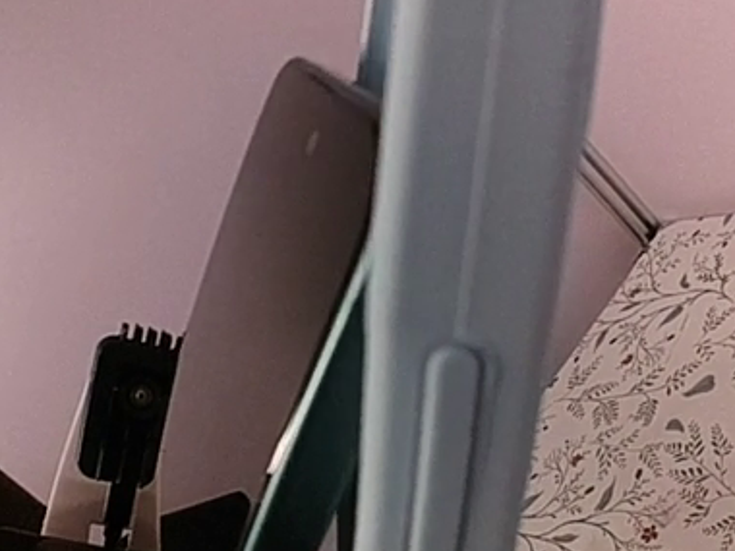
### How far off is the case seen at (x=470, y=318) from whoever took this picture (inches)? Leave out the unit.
1.6

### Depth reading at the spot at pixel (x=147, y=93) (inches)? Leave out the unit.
25.9

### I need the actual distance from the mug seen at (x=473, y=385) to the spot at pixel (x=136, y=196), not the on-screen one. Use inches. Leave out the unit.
No mug visible.

